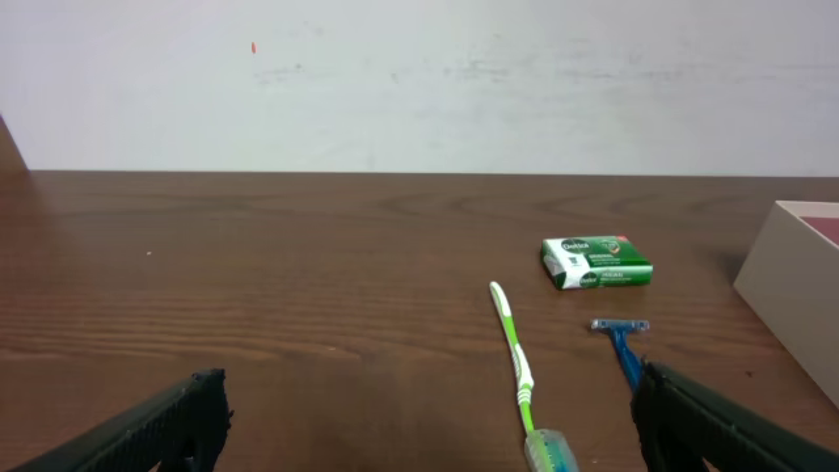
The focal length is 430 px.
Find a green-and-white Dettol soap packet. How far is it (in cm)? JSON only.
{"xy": [593, 261], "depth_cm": 38.4}
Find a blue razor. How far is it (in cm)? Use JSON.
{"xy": [616, 328], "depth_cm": 33.9}
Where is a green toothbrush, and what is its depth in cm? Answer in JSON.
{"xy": [552, 451], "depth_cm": 24.5}
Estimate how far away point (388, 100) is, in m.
0.56
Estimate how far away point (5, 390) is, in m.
0.29
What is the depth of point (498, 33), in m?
0.52
